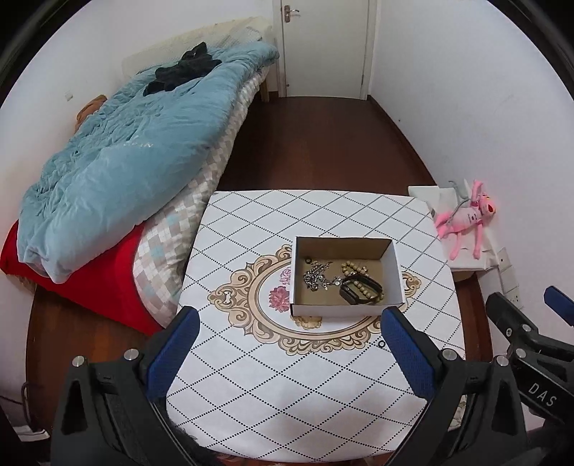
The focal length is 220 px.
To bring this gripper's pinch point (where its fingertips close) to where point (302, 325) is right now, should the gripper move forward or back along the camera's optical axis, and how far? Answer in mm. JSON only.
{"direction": "forward", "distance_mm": 223}

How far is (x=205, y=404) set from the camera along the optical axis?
0.903 ft

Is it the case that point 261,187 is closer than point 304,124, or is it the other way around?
point 261,187

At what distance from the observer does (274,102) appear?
1.843 m

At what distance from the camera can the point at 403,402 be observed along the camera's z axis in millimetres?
263

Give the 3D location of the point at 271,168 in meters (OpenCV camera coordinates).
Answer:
(-0.105, -0.446, 1.255)

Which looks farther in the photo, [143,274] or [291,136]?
[291,136]

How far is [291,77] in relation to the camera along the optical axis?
1715 millimetres

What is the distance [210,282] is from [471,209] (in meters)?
0.960

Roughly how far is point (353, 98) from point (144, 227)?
2337 millimetres

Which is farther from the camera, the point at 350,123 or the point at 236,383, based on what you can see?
the point at 350,123

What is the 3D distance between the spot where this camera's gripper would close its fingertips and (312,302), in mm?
255

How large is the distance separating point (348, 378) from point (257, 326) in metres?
0.178

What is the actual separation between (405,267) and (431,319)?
121 mm

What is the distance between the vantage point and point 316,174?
1221 millimetres

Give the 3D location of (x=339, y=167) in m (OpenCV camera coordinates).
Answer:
(0.304, -0.462, 1.251)

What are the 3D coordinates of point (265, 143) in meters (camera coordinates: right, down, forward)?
(-0.160, -0.689, 1.407)

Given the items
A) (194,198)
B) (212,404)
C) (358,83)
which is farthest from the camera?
(358,83)

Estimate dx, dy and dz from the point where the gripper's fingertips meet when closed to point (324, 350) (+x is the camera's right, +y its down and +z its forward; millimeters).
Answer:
(58, 141, 198)

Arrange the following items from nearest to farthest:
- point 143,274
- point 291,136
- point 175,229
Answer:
point 143,274 < point 175,229 < point 291,136

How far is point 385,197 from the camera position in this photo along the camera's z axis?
1.651ft

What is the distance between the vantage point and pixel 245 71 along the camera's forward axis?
0.950 metres

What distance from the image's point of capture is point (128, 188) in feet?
1.198

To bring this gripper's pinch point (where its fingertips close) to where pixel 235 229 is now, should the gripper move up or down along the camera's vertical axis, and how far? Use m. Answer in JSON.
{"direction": "up", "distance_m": 0.065}

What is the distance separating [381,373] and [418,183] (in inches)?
49.71

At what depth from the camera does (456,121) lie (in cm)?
73.5

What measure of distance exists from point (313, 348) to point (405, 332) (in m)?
0.282
